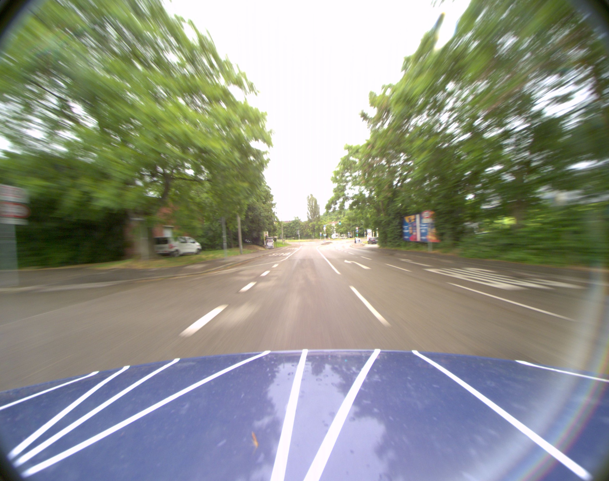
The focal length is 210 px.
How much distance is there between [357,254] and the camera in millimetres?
21035

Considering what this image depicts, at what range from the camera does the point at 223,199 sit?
50.2 ft

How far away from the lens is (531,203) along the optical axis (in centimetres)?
1009

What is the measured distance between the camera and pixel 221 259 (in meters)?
19.0

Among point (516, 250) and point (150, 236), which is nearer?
point (516, 250)

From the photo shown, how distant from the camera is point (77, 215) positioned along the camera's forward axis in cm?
1070

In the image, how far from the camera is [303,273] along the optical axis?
1063 centimetres

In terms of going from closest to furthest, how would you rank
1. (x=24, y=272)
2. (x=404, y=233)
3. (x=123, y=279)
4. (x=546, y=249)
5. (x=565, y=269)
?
(x=565, y=269) < (x=546, y=249) < (x=123, y=279) < (x=24, y=272) < (x=404, y=233)

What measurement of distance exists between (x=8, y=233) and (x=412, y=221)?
2820 centimetres

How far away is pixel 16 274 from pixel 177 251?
28.3 feet

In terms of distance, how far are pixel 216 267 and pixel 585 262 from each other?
15.8 m

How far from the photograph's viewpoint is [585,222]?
7.82 m

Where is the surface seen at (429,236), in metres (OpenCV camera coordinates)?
(10.55, -0.51, 18.20)

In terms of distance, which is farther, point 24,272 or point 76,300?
point 24,272

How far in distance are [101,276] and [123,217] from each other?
277 inches

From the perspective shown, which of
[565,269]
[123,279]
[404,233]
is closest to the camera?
[565,269]

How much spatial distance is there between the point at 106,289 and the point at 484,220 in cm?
1855

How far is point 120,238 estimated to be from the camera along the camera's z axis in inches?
664

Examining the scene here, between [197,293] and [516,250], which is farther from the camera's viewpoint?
[516,250]

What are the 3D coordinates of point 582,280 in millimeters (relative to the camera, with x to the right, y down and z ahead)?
(8208, 1116, 6353)

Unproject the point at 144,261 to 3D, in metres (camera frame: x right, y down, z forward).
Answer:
(-9.38, 1.12, 12.46)

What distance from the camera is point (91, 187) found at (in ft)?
33.8

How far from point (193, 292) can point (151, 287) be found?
97.6 inches
